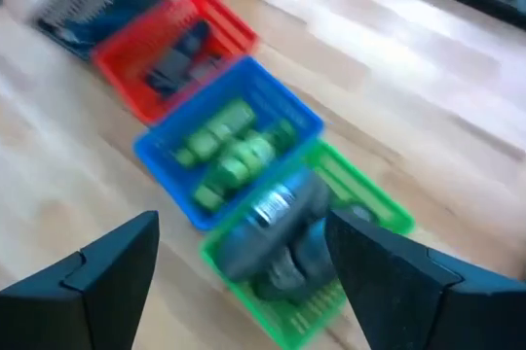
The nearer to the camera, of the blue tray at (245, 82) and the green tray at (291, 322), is the green tray.
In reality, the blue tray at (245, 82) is 15.3 cm wide.
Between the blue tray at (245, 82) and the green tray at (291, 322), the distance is 24.6 cm.
